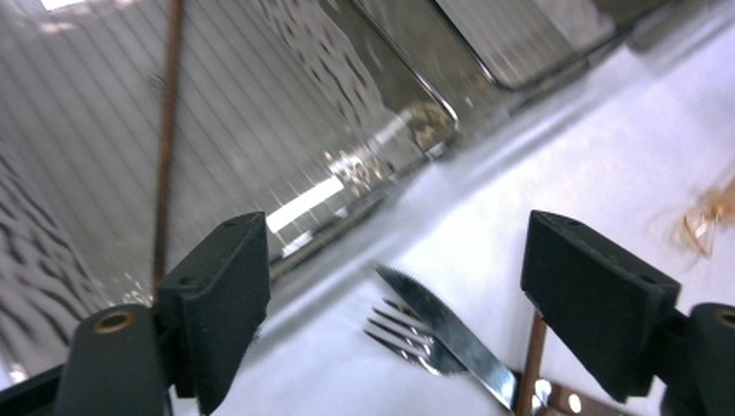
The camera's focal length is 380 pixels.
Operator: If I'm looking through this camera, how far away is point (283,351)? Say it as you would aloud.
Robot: Eighteen centimetres
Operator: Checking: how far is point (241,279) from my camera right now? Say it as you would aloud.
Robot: Eight centimetres
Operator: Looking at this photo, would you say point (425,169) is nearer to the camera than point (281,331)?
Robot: No
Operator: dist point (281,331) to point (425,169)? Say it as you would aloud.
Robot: Twelve centimetres
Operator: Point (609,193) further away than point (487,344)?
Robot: Yes
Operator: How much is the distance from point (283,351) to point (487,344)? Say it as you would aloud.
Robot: Eleven centimetres
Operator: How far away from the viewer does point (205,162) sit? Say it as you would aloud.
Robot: Twenty centimetres
